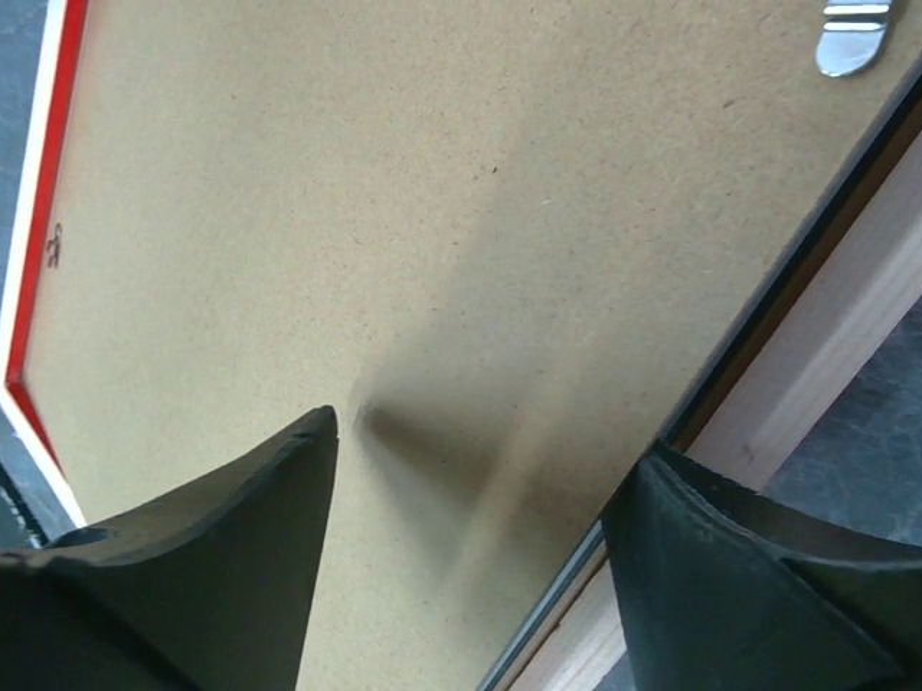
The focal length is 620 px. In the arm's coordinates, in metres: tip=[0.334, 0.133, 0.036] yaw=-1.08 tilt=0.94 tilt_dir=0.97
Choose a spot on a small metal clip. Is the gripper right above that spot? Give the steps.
Small metal clip: at (855, 28)
Going straight down, the gripper lands at: (463, 419)
Offset right in the picture ~ 0.078 m
Offset up in the picture ~ 0.070 m
Picture right, in the arm's axes = (cos(yaw), sin(yaw)) = (cos(-1.08), sin(-1.08)) = (0.471, -0.882)
Picture up, in the arm's axes = (-sin(yaw), cos(yaw)) = (0.882, 0.471)
Move = offset right * picture right + offset up * picture up = 0.078 * (0.471, -0.882) + 0.070 * (0.882, 0.471) = (0.098, -0.036) m
Target = tip + move = (0.334, 0.133) + (0.098, -0.036) = (0.432, 0.097) m
Distance to move = sqrt(0.098**2 + (-0.036)**2) = 0.104 m
Lined up (within 0.02 m)? 0.104 >= 0.02, so no
